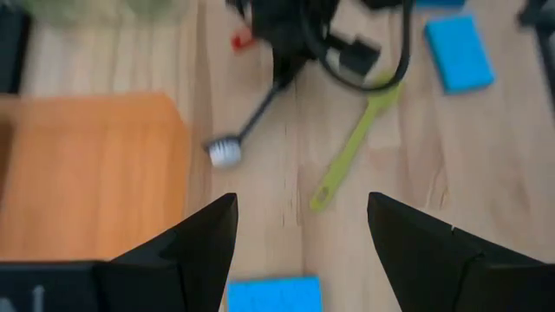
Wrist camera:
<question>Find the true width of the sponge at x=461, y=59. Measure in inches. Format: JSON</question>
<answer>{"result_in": 2.6}</answer>
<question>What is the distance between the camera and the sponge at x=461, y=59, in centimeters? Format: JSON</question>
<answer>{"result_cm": 36.6}</answer>
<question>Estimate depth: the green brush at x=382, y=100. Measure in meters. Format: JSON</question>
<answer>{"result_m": 0.364}</answer>
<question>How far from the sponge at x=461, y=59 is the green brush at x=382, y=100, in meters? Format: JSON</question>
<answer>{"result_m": 0.119}</answer>
